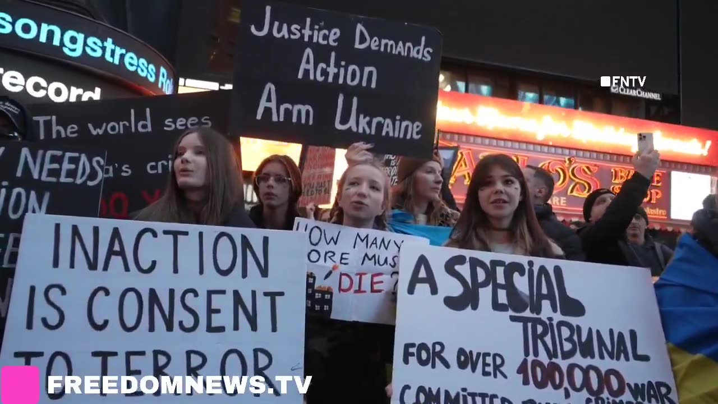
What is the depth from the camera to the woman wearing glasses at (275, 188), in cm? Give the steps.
Edge pixels: (280, 154), (272, 229)
Actual size across the line of sight ≈ 39.4 cm
Size in the image = √((280 - 272)² + (229 - 154)²) = 75 px
Focal length ≈ 610 px
Depth = focal length · actual size / size in the image = 610 · 39.4 / 75 = 320.5 cm
